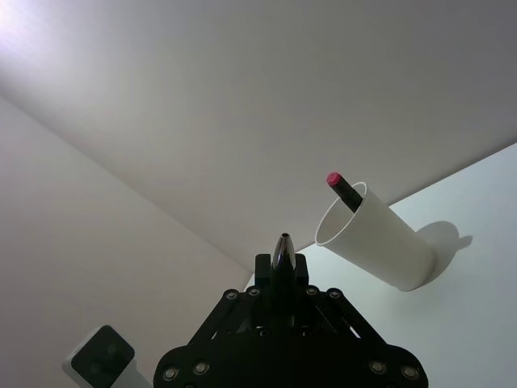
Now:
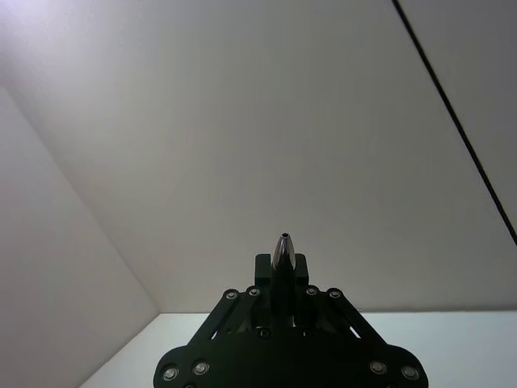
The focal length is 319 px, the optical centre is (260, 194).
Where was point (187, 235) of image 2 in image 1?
[242, 189]
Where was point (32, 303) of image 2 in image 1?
[146, 294]
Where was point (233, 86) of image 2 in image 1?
[216, 21]
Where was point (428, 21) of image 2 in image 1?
out of view
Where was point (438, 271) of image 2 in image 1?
[483, 107]
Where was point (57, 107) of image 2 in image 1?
[94, 125]
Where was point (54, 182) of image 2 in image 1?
[121, 193]
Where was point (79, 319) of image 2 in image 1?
[187, 297]
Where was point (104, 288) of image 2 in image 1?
[197, 267]
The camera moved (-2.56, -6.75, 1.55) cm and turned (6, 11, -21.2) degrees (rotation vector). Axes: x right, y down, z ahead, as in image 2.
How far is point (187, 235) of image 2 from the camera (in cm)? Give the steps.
In image 1: (242, 189)
Lens distortion: small
Corrected for the turn = (242, 189) rotated by (-6, -11, 21.2) degrees = (177, 204)
Parallax in y = 204 − 235 = -31 px
Pixels from centre = 204 − 194 = 10 px
Depth = (focal length × move down − pixels from centre × move ahead) ÷ parallax = (319 × (-6.75) − 10 × 1.55) ÷ (-31) = (-2153.25 − 15.5) ÷ (-31) = -2168.75 ÷ (-31) = 70.0 cm
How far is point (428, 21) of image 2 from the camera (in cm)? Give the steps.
In image 1: out of view, so can't triangulate
Estimated depth ≈ 26.7 cm
